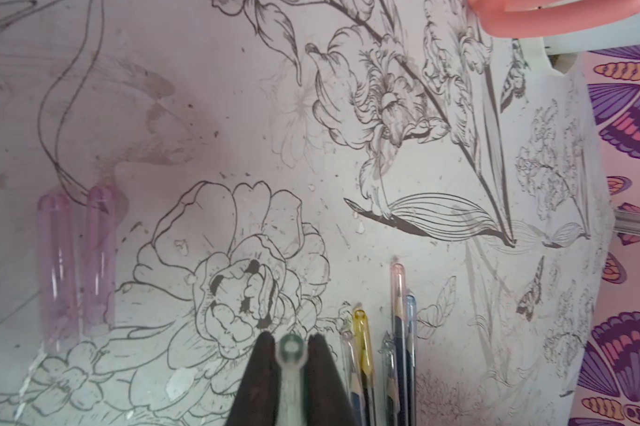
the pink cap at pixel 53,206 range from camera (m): 0.102
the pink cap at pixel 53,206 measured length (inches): 2.1
